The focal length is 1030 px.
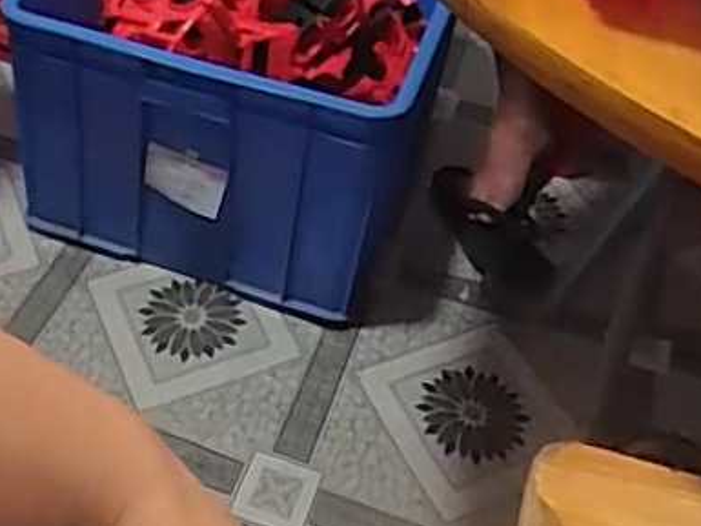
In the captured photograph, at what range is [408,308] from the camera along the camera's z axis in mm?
1406

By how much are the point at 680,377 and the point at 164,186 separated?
0.718m

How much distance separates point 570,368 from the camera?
4.678ft

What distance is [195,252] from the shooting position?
129.8 centimetres

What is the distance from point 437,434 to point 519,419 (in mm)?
103

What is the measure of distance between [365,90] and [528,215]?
1.002ft

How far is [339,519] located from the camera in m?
1.137

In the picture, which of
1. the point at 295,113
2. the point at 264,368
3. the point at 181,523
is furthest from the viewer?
the point at 264,368

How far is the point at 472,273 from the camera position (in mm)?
1435

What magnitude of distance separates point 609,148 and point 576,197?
134 mm

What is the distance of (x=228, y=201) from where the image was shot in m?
1.232

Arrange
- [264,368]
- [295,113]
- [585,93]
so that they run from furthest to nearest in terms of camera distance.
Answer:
[264,368]
[295,113]
[585,93]

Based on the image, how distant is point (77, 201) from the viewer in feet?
4.282

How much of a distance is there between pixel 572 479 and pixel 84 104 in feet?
2.776

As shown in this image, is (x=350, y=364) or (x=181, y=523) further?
(x=350, y=364)

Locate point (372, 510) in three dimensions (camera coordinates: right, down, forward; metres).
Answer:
(0.022, 0.269, 1.139)

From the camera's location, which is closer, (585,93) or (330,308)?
(585,93)

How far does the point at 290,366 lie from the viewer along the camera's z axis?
4.071 feet

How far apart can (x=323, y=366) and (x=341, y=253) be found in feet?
0.477

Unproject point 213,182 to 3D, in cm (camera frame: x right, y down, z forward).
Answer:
(-16.4, -9.6, 121.8)

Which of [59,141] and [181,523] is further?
[59,141]

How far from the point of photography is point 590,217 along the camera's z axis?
5.142 ft

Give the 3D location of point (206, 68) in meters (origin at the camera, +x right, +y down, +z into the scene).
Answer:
(-0.158, -0.215, 1.113)
